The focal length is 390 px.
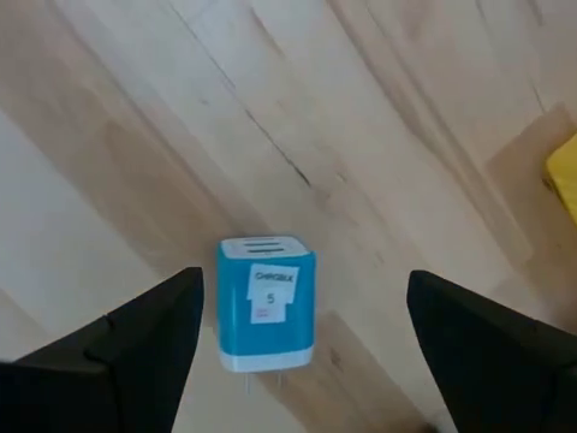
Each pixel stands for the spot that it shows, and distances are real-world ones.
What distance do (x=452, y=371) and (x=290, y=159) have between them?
93 mm

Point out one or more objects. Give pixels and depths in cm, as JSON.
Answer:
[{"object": "blue charger", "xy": [263, 300], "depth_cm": 12.3}]

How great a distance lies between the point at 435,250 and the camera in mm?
175

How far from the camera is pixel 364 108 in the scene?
15.5 cm

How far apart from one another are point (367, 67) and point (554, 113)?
0.297 feet

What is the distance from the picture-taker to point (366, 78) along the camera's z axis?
0.500 feet

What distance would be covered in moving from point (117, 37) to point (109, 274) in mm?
84

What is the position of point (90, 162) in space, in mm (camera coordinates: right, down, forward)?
(-70, -19, 135)

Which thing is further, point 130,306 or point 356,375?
point 356,375

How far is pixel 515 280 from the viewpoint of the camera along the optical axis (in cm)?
18.9

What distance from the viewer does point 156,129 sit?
0.452 ft

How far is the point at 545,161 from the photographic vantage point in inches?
7.04

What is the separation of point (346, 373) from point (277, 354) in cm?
6.3

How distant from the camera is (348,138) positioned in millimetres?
155

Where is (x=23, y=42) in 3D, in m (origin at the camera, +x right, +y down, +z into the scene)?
(-0.087, -0.057, 0.123)

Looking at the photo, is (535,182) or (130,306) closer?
(130,306)

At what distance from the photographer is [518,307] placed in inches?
7.56

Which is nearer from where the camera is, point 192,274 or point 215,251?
point 192,274
